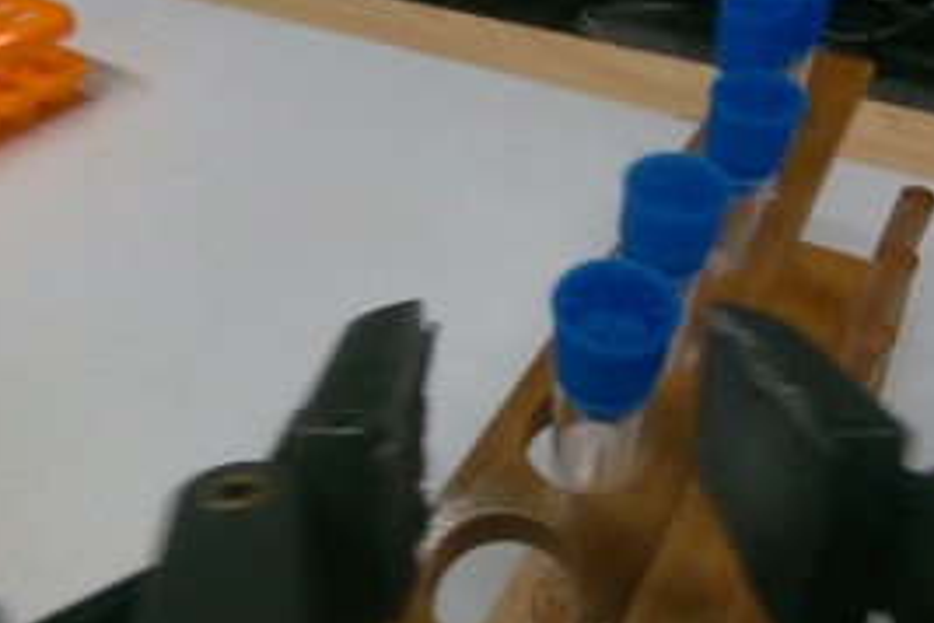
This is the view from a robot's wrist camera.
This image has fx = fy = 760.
How wide is the blue cap at (x=617, y=306) from the gripper's point of view? -> About 0.5in
What is the maximum extent of the blue cap at (x=617, y=306)? -> About 0.7in
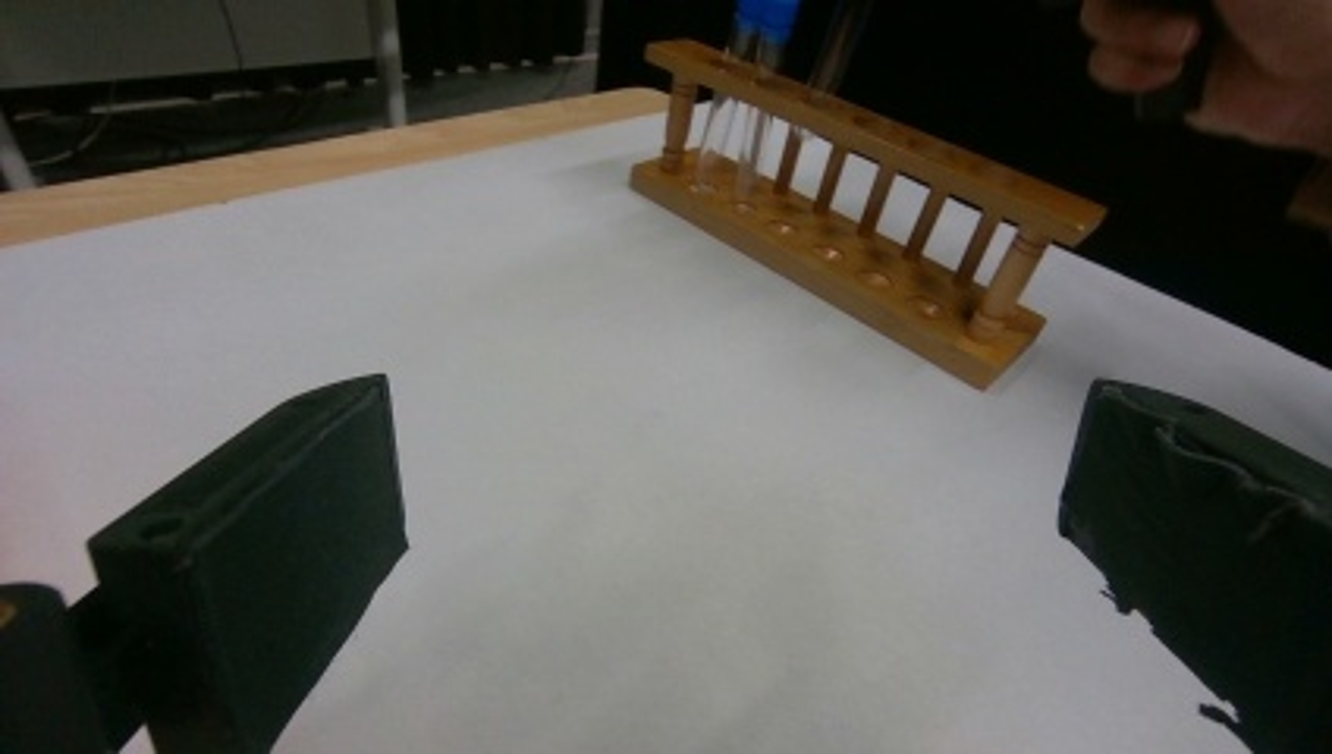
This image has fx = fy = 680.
How wide is the wooden test-tube rack at (x=959, y=322) from the gripper's point of view? -> About 3.5in
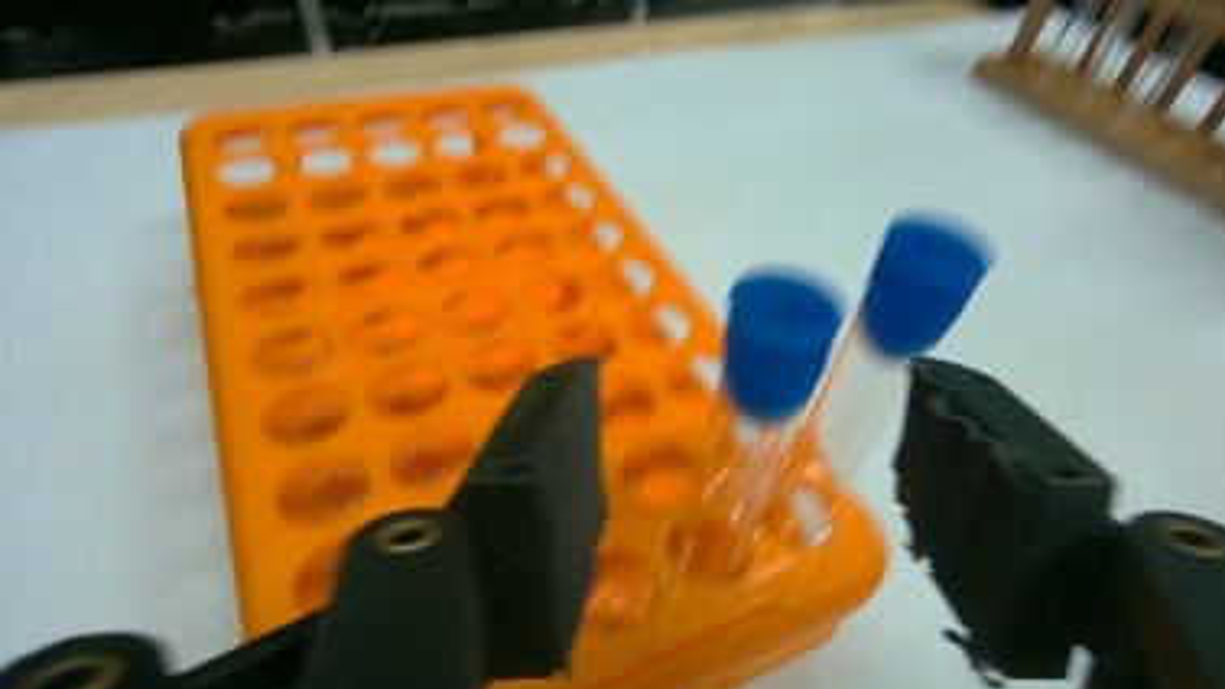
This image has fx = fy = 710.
How wide is the blue plastic cap at (x=781, y=310) from the gripper's point of view? -> About 0.6in
